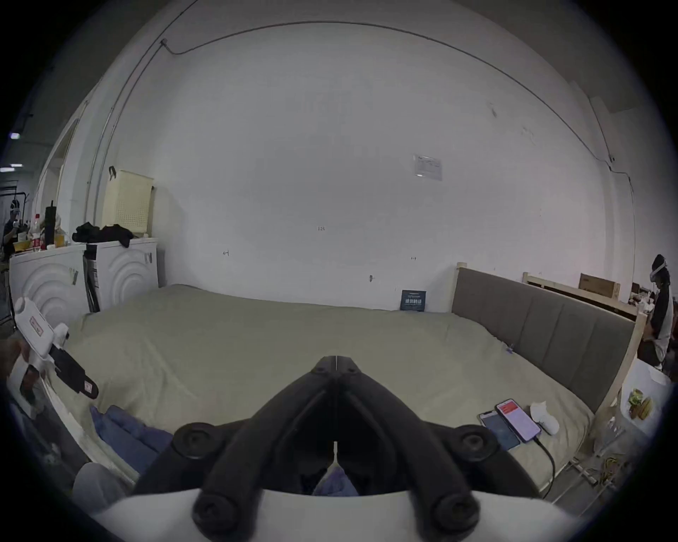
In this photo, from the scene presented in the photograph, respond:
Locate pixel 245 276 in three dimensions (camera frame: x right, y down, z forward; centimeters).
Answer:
(-61.6, 3.5, 123.7)

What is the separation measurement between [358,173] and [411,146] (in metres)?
0.438

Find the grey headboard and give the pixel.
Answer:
[542, 341]

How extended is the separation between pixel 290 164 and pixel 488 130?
1.669 m

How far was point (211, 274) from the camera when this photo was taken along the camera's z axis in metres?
1.230

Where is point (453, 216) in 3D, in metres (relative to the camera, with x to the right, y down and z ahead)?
(0.793, -0.382, 1.213)

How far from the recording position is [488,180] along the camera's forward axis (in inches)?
46.18

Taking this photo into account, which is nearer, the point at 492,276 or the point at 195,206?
the point at 492,276

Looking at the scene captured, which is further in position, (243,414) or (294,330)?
(294,330)

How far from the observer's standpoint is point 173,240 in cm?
118.8

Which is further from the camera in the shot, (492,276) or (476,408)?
(492,276)

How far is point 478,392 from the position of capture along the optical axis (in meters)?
0.433

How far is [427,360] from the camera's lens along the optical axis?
2.076 feet

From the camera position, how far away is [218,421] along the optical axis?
302 millimetres

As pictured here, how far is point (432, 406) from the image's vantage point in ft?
1.353

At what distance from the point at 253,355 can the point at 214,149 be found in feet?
4.664

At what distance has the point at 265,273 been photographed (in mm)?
1237

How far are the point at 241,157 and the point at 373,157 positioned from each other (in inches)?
35.05

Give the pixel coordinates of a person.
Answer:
(661, 315)
